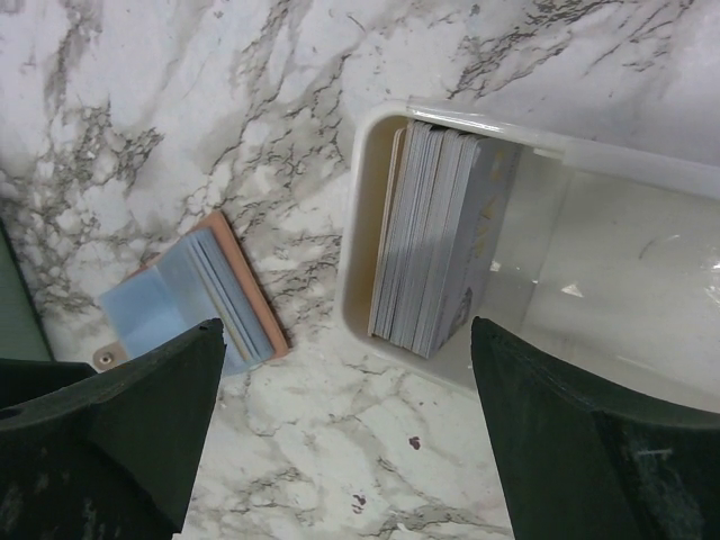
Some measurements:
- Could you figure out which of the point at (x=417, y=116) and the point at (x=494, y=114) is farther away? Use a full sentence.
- Of the point at (x=417, y=116) and the point at (x=494, y=114), the one farther from the camera is the point at (x=494, y=114).
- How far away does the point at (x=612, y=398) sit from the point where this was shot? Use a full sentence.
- Measured from the camera, the point at (x=612, y=398) is 79 millimeters away.
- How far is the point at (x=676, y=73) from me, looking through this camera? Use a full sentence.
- Measured from the camera, the point at (x=676, y=73) is 152 millimeters away.
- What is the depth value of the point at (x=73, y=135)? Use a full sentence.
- Relative to the camera, the point at (x=73, y=135) sits at a depth of 343 millimeters.
